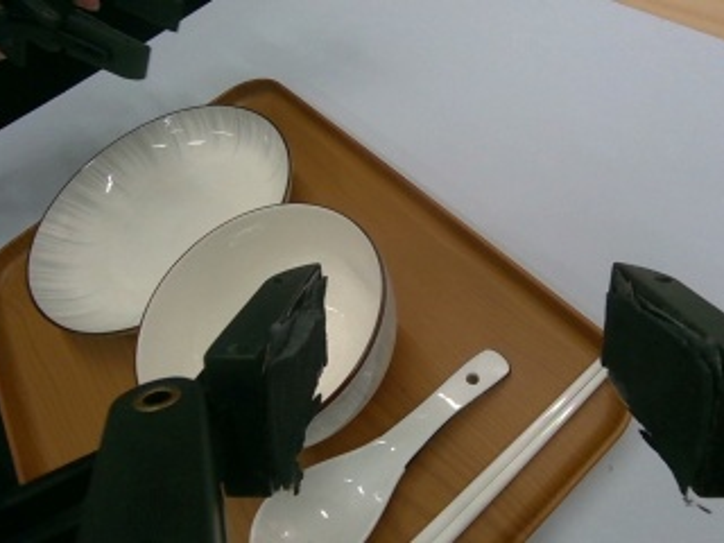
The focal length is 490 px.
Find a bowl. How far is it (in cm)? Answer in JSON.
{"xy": [193, 168], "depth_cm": 35.8}
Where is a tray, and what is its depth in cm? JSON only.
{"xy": [476, 306], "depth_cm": 26.0}
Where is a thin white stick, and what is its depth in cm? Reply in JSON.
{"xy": [487, 485], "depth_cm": 21.0}
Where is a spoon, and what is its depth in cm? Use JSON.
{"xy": [333, 512], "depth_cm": 20.9}
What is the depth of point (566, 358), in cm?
23.5
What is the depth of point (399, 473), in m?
0.214
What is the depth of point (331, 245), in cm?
23.2
